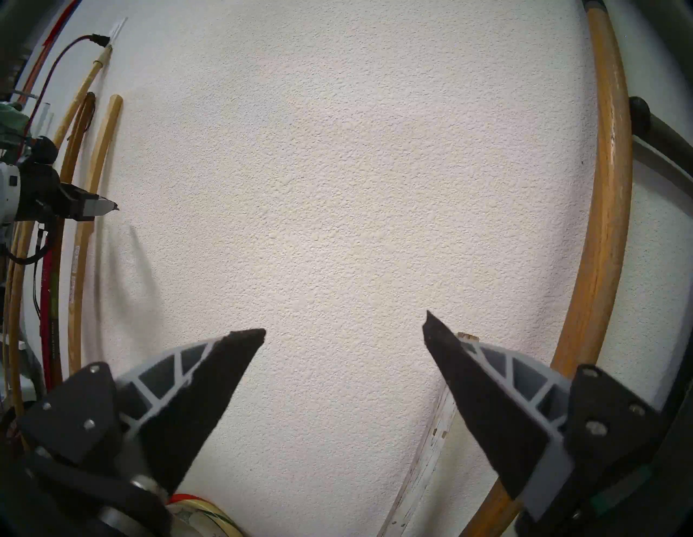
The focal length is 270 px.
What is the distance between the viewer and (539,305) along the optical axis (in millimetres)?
245

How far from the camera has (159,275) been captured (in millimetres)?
385

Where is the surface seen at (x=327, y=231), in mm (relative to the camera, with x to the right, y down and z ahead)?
(-17, -38, 308)

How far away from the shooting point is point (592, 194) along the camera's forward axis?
0.188 metres

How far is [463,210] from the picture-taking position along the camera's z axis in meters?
0.267

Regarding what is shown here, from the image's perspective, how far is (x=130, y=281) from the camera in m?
0.407

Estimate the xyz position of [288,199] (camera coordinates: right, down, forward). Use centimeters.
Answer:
(-6.7, -7.9, 32.2)

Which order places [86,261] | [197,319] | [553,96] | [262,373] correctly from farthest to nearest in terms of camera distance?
[86,261] > [197,319] > [262,373] > [553,96]

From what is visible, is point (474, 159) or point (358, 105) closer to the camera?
point (474, 159)

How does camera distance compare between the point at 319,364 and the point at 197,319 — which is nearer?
the point at 319,364

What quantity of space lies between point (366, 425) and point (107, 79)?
0.848m

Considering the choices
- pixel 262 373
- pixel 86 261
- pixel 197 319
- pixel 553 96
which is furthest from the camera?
pixel 86 261

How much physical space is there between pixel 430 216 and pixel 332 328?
0.167m

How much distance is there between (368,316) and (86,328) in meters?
0.596

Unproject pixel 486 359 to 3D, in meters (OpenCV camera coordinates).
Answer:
(0.048, 0.032, 0.083)

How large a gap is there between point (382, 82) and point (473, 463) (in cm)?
45.2

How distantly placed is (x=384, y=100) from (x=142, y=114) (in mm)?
432

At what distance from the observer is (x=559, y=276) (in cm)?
23.9

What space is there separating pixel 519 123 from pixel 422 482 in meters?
0.375

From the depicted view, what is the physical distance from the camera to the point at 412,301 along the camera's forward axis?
0.282 meters

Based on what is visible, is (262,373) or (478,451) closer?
(478,451)

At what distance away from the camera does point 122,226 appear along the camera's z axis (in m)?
0.413

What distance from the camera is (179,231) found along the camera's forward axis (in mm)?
372
